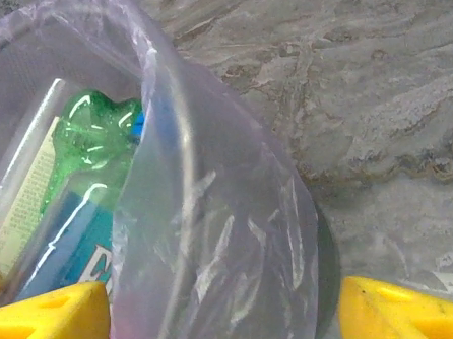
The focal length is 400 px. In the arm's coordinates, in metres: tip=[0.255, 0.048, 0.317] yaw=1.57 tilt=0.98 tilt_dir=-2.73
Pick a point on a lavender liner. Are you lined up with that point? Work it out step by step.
Lavender liner: at (199, 260)
Spot straight below the gripper: (304, 306)
Gap right in the image ~ -0.022 m
Gap up in the image ~ 0.014 m
Image right, in the arm's axes = (cos(yaw), sin(yaw)) = (cos(1.57), sin(1.57)) = (0.001, 1.000)
Image up, in the arm's axes = (-sin(yaw), cos(yaw)) = (-1.000, 0.001)
Move = gap right * image right + gap up * image up = -0.022 * (0.001, 1.000) + 0.014 * (-1.000, 0.001) = (-0.014, -0.022) m
New position = tip + move = (0.255, 0.048) + (-0.014, -0.022) = (0.241, 0.026) m
Distance to move = sqrt((-0.014)**2 + (-0.022)**2) = 0.026 m
Lined up (within 0.02 m)? 0.026 >= 0.02, so no
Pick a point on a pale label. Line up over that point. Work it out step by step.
Pale label: at (30, 194)
Spot straight below the gripper: (304, 306)
Gap right in the image ~ -0.155 m
Gap up in the image ~ 0.066 m
Image right, in the arm's axes = (cos(yaw), sin(yaw)) = (cos(1.57), sin(1.57)) = (0.001, 1.000)
Image up, in the arm's axes = (-sin(yaw), cos(yaw)) = (-1.000, 0.001)
Move = gap right * image right + gap up * image up = -0.155 * (0.001, 1.000) + 0.066 * (-1.000, 0.001) = (-0.066, -0.155) m
New position = tip + move = (0.255, 0.048) + (-0.066, -0.155) = (0.189, -0.107) m
Distance to move = sqrt((-0.066)**2 + (-0.155)**2) = 0.168 m
Already lined up (within 0.02 m)? 0.168 >= 0.02, so no
